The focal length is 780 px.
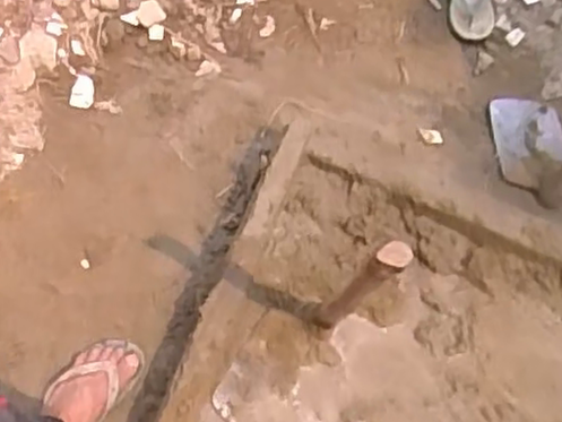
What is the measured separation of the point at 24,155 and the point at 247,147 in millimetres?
454

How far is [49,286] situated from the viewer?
136.2 cm

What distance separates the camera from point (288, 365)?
4.744 ft

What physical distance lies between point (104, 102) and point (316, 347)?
2.132 ft

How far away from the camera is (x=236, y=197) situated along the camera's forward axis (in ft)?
5.005

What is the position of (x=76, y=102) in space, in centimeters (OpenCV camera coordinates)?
(-42.9, -22.6, 158.6)

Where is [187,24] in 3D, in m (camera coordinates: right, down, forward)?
(-0.210, -0.417, 1.712)

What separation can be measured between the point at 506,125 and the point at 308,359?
70.2 centimetres

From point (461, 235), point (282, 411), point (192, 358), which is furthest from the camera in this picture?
point (461, 235)

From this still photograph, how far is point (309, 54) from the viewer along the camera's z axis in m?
1.739

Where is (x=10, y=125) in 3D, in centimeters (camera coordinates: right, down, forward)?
(-54.6, -17.1, 151.7)

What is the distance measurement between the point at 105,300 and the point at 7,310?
18.0 centimetres

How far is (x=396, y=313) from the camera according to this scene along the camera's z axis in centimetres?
149.7

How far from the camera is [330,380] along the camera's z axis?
1454 millimetres

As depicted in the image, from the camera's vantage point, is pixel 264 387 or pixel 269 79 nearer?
pixel 264 387

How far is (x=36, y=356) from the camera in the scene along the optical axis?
1.358m

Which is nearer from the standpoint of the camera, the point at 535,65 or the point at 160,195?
the point at 160,195

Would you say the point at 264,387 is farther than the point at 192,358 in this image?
Yes

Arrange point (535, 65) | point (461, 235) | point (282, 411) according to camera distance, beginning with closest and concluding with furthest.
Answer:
point (282, 411) < point (461, 235) < point (535, 65)

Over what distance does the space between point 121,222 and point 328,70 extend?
1.945ft

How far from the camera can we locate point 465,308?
152.8 cm

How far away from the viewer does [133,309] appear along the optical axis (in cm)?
136.4

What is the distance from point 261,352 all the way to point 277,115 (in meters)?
0.500
